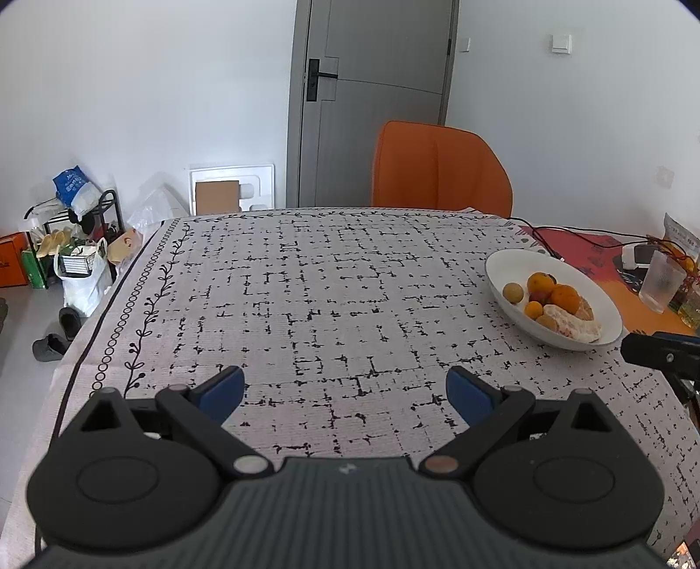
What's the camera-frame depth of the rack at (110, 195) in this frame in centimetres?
140.1cm from the camera.
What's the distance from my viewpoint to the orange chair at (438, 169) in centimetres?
About 87.9cm from the camera.
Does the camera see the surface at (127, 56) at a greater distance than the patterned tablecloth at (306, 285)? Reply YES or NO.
YES.
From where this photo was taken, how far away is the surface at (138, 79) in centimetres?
Estimated at 116.3cm.
